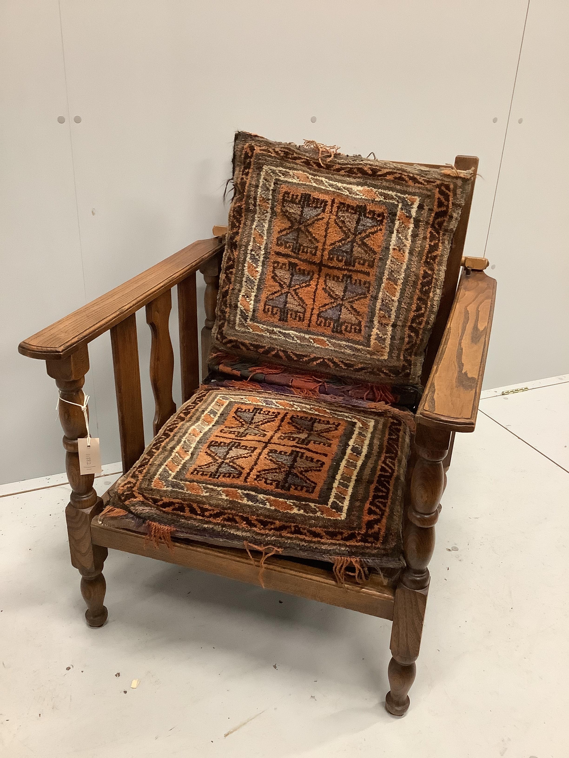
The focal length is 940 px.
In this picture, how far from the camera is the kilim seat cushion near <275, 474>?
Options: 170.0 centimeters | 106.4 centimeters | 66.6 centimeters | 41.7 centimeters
170.0 centimeters
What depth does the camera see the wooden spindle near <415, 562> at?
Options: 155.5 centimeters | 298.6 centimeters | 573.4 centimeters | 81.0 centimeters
155.5 centimeters
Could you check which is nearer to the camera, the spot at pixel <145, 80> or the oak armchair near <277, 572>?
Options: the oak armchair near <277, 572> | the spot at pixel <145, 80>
the oak armchair near <277, 572>
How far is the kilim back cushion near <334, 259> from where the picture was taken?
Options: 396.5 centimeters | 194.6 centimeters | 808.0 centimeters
194.6 centimeters
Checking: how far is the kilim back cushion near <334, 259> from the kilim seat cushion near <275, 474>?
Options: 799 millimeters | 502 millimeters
502 millimeters
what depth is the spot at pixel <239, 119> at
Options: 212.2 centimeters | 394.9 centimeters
212.2 centimeters
